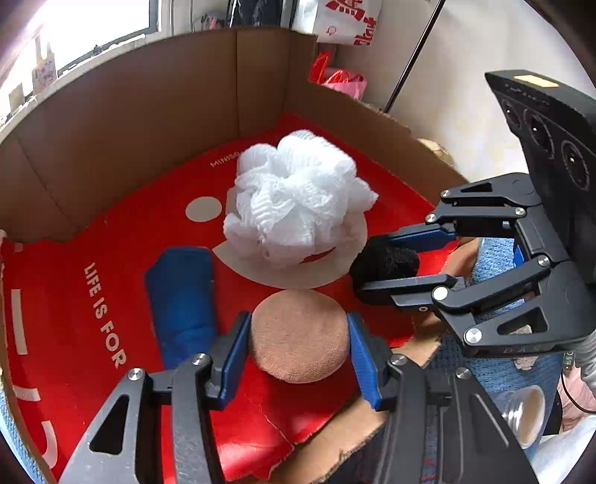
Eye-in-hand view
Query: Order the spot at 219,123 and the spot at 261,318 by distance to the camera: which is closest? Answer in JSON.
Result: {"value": "spot at 261,318"}
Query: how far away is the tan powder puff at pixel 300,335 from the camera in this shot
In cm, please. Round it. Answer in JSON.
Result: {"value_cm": 10}
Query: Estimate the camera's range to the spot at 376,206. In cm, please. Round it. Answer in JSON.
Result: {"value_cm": 20}
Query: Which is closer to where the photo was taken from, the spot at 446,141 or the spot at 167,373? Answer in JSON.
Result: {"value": "spot at 167,373"}
